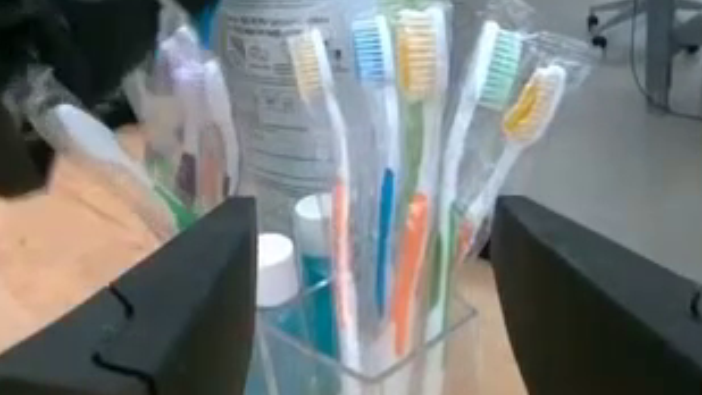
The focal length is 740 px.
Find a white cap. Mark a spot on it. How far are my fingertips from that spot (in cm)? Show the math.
Where the fingertips would meet: pixel (375, 223), depth ~ 10.9 cm
White cap: pixel (278, 287), depth ~ 28.0 cm
Ahead = object depth - fingertip depth = 28.0 - 10.9 = 17.1 cm
Right of the fingertips ~ -2.0 cm
Down from the fingertips ~ 5.3 cm
Straight-line distance = sqrt(ahead**2 + right**2 + down**2) = sqrt(17.1**2 + (-2.0)**2 + 5.3**2) = 18.0 cm
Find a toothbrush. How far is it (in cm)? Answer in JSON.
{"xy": [530, 116], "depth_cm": 25.4}
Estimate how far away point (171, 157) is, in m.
0.30
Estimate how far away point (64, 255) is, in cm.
50.2
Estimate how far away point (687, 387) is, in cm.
6.1
